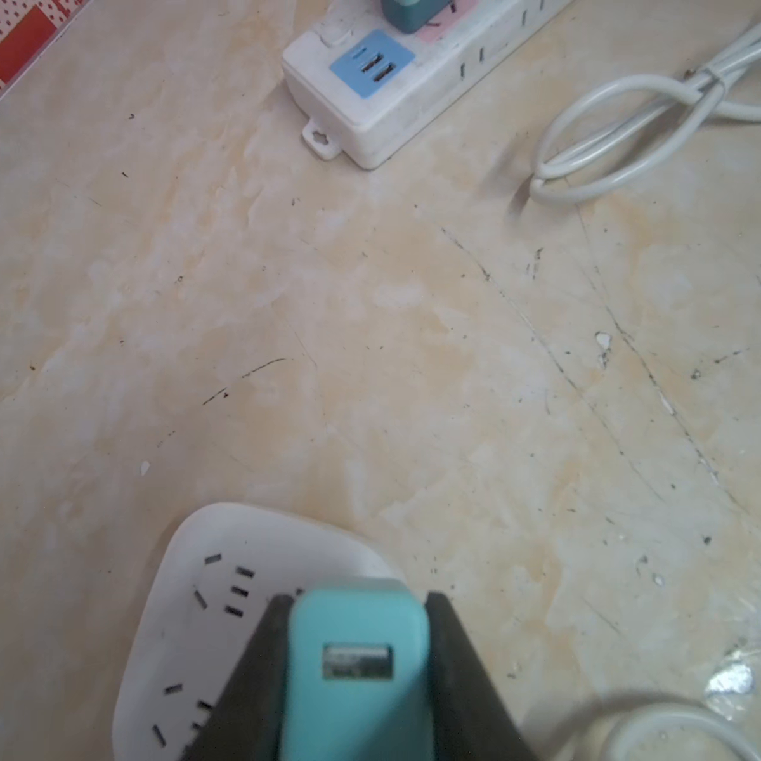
Would the camera flash's light be stronger by the time it reached the teal plug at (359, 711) than at the white socket hub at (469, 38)?
=> yes
Suppose a leash fixed at the camera lets a toy go as far as the teal plug at most. Could the toy get to the white socket hub?
=> no
